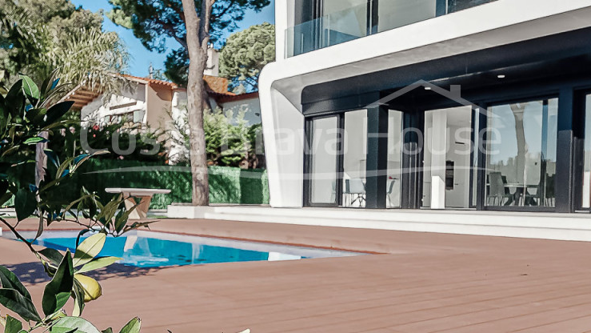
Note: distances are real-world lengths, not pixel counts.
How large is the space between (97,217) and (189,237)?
8.73 m

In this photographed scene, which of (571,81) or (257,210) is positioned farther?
(257,210)

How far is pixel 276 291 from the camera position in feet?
12.5

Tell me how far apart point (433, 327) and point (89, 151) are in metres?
2.22

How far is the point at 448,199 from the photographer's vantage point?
1339cm

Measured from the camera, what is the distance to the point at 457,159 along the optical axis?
43.1 ft

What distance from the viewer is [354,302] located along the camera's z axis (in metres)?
3.51

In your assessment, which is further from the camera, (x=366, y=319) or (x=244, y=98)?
(x=244, y=98)

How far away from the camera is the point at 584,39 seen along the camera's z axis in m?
9.43

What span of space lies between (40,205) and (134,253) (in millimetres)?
8951

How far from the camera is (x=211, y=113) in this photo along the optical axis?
2250cm

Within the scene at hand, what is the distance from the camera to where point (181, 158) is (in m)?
20.8

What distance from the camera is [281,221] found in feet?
41.4

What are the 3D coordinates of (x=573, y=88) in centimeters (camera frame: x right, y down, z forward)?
(489, -139, 1048)

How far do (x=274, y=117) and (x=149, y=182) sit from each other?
16.8 ft

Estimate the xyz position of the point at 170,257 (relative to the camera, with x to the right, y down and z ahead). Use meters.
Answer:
(-1.97, 1.42, 9.51)

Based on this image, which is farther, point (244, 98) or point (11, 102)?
point (244, 98)

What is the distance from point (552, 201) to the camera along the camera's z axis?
1096 cm

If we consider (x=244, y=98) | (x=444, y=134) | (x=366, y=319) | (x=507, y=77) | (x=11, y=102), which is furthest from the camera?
(x=244, y=98)

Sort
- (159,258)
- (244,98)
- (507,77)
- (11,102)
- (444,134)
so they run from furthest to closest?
1. (244,98)
2. (444,134)
3. (507,77)
4. (159,258)
5. (11,102)

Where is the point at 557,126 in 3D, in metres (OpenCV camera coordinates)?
(4.70, -0.74, 10.69)

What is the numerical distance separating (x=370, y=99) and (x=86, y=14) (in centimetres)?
2203

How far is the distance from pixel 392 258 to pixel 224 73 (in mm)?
24836
